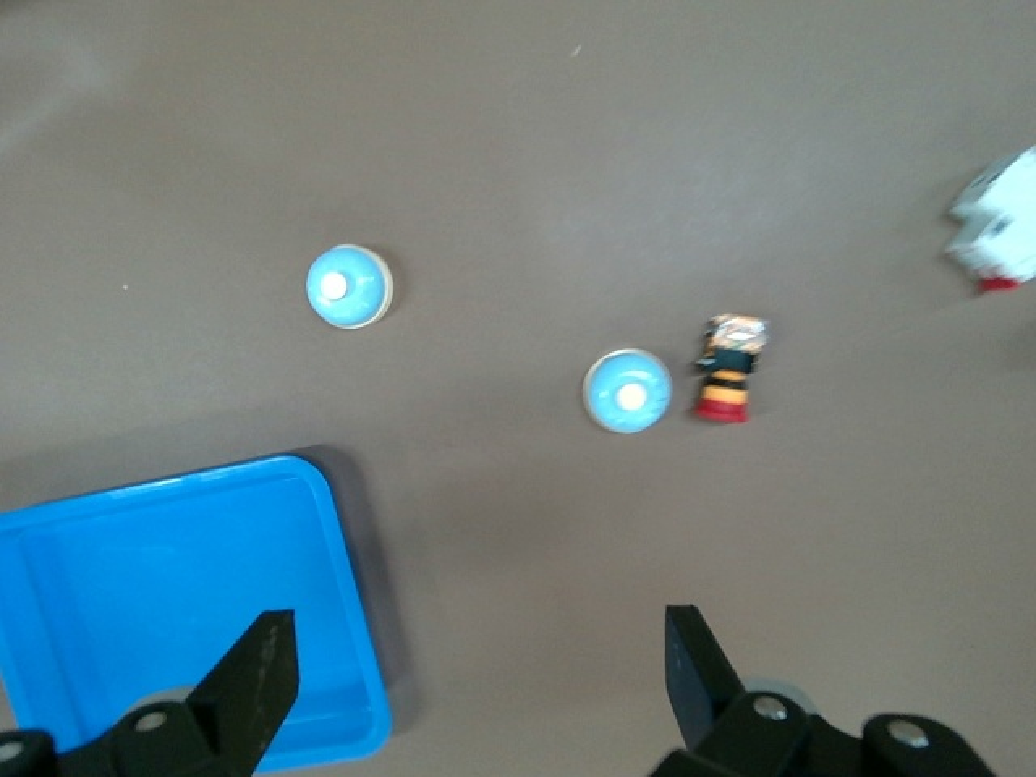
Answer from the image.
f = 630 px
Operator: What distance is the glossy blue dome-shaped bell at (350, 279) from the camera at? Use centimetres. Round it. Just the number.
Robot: 45
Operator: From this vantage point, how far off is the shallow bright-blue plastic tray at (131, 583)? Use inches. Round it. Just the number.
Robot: 21
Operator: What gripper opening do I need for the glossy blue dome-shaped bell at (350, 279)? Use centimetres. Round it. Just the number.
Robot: 6
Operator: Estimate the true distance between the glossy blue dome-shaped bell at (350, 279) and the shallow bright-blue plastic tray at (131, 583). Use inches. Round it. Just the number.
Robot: 14
